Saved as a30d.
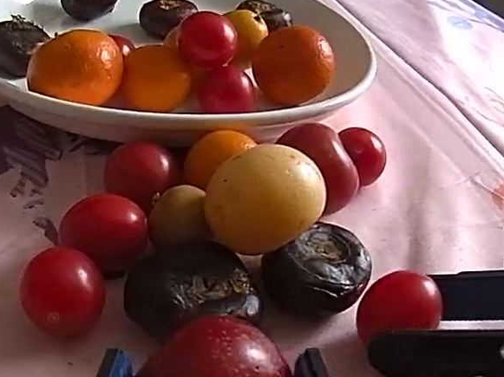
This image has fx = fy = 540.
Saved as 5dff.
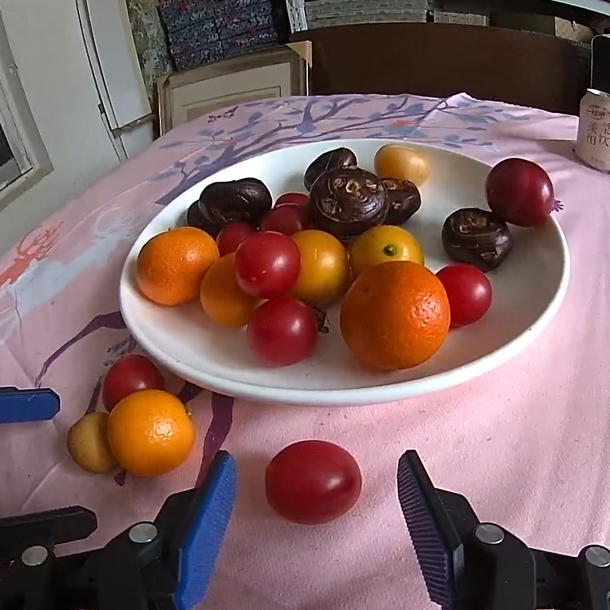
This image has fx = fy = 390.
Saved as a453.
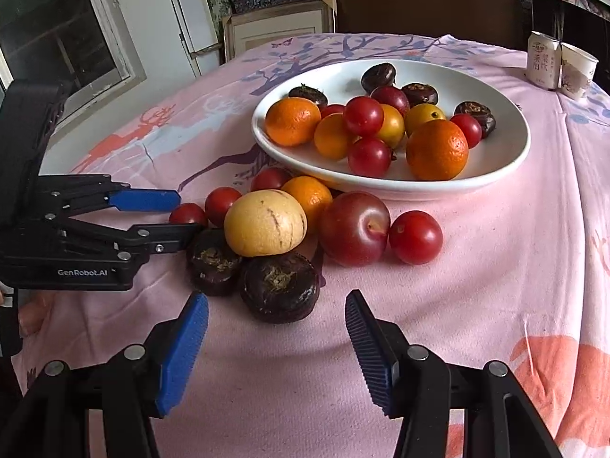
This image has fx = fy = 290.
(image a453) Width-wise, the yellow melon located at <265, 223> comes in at 1.7 inches.
